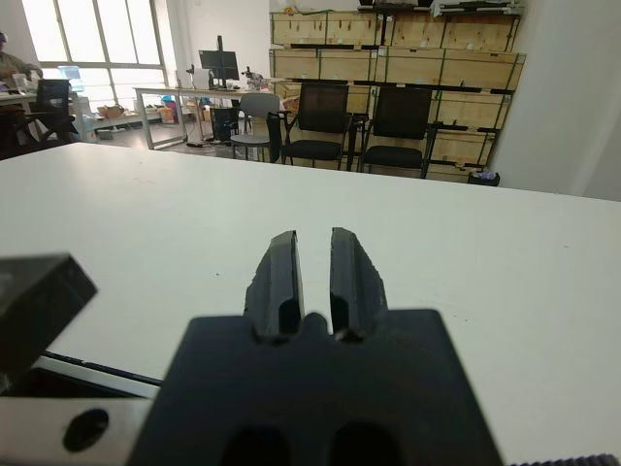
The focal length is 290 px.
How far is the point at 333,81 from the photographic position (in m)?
2.676

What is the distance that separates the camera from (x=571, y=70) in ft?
6.035

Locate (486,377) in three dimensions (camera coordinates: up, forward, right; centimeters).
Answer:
(-8.6, 19.3, 11.2)

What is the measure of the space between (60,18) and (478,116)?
14.574 ft

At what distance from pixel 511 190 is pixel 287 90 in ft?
9.192

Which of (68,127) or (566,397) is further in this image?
(68,127)

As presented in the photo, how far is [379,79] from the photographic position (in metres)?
2.441

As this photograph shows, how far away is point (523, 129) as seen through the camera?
2129 millimetres

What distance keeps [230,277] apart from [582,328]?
1.016ft

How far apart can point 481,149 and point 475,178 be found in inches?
10.42

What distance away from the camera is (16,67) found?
2261mm

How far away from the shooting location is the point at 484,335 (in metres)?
0.226

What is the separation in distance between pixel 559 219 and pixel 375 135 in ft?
7.203

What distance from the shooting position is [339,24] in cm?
251.8

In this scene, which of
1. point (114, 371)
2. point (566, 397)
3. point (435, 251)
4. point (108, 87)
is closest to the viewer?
point (114, 371)

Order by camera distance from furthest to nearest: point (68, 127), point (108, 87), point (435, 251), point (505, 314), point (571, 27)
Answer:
point (108, 87) > point (68, 127) > point (571, 27) > point (435, 251) > point (505, 314)

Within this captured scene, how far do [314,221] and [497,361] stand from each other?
0.835 feet

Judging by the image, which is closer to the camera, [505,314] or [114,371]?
[114,371]

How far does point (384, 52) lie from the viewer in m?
2.346

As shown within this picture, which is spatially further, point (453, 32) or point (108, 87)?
point (108, 87)

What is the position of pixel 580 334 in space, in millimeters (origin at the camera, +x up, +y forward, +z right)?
(-69, 229, 211)

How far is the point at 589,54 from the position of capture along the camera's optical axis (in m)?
1.758

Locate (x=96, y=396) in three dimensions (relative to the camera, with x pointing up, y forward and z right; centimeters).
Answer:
(-7.7, 14.9, -11.8)
